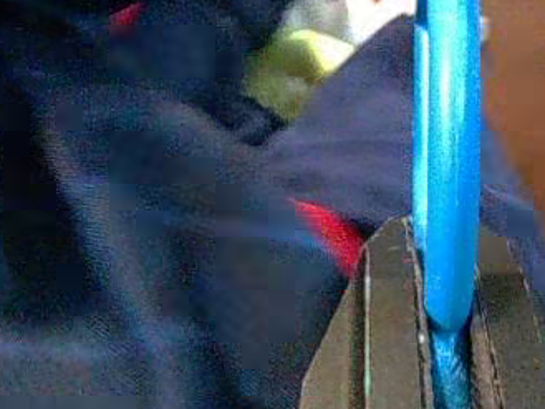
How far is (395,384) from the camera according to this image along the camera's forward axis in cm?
6.9

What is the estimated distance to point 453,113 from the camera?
0.068 meters

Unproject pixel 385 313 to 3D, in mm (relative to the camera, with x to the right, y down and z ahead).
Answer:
(13, 13, 77)

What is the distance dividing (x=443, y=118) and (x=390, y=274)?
0.023m

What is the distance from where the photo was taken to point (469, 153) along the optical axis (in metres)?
0.068

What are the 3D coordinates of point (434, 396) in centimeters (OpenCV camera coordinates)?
(1.8, 2.2, 7.5)

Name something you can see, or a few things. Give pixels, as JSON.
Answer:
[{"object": "blue hanger", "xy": [443, 58]}]

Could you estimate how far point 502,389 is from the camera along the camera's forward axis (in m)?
0.068

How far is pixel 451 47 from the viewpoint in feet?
0.223

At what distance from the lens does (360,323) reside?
0.078m

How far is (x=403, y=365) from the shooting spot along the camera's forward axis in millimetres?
71

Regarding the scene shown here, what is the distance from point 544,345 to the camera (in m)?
0.073

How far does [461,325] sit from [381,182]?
0.095 meters
